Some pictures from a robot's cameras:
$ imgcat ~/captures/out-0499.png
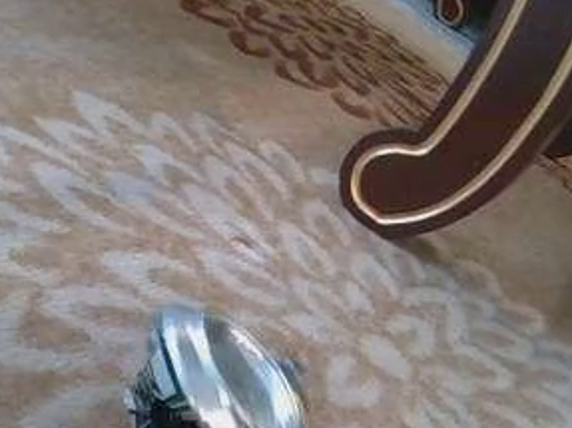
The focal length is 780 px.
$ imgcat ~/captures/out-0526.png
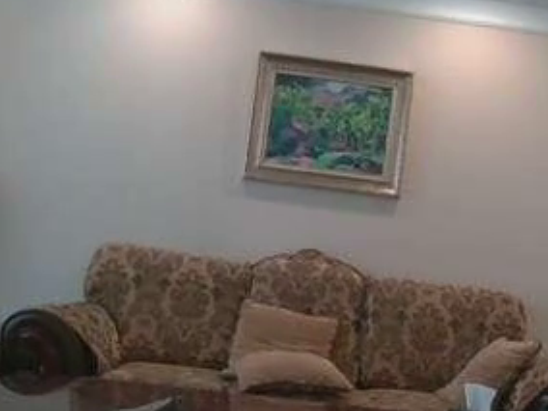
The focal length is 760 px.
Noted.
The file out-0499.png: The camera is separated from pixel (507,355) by 50.0cm.
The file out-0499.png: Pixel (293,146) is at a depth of 60.1cm.
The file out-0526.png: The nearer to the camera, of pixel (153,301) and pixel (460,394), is pixel (460,394).
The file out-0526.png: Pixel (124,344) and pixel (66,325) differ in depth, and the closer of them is pixel (66,325).
